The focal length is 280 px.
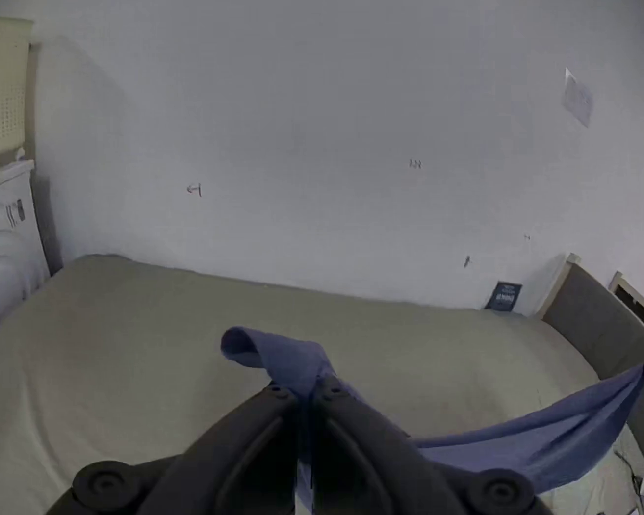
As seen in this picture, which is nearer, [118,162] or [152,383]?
[152,383]

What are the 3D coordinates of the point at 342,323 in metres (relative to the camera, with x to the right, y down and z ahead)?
(0.059, 0.192, 0.796)

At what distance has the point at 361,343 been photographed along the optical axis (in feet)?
2.41

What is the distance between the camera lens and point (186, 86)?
62.2cm

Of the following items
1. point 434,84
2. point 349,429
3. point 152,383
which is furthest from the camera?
point 434,84

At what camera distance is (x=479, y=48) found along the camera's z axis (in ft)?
2.02

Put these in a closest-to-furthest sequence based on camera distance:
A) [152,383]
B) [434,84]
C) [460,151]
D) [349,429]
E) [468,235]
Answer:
1. [349,429]
2. [152,383]
3. [434,84]
4. [460,151]
5. [468,235]

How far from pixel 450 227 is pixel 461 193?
0.399 ft

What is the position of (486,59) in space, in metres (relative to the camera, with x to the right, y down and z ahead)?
(0.526, -0.621, 0.632)

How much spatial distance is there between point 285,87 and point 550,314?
1.44 m

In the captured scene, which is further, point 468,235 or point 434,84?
point 468,235

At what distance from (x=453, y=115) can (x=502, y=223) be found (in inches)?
17.31

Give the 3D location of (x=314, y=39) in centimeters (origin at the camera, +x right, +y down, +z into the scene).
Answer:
(-1.2, -58.5, 59.9)

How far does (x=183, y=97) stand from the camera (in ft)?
2.09

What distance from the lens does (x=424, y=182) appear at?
0.81 metres

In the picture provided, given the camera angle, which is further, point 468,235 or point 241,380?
point 468,235

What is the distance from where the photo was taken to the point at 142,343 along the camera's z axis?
1.767 feet

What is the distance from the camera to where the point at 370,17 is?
57.3 centimetres

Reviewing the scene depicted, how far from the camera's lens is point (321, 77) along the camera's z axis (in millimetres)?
653

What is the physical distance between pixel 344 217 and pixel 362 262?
17.2 cm

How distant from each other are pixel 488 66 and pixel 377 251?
2.380ft

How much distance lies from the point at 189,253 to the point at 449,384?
884mm

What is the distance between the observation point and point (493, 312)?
3.432 ft
